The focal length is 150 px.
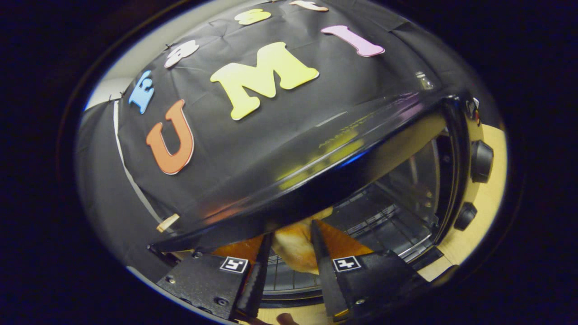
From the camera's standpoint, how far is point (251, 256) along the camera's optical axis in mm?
77

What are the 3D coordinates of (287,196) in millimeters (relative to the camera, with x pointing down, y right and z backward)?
(16, -1, -66)

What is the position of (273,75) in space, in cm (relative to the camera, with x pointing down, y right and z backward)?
(-36.8, -5.7, -42.0)

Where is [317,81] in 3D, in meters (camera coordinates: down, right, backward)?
(-0.333, 0.097, -0.418)

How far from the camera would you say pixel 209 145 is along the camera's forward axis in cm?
45.9

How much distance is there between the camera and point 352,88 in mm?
411

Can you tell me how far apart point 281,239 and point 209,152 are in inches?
18.30

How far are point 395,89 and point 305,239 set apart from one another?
0.67 meters

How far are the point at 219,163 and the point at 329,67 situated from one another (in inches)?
22.62

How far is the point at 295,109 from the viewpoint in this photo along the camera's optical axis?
443 millimetres

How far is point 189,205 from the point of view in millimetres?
475

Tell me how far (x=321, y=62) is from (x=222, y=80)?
0.39 metres

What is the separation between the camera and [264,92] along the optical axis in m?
0.43

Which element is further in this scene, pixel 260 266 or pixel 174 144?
pixel 174 144

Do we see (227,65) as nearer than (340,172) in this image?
No

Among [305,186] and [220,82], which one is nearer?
[305,186]

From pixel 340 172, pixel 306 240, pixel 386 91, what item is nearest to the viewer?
pixel 340 172

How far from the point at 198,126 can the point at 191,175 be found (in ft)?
0.71

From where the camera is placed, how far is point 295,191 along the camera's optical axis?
66mm

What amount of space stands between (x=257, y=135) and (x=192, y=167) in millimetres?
289

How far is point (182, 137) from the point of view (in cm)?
44.1

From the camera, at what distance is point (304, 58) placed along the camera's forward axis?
1.307ft

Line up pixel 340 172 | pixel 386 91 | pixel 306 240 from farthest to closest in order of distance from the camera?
pixel 386 91 > pixel 306 240 > pixel 340 172
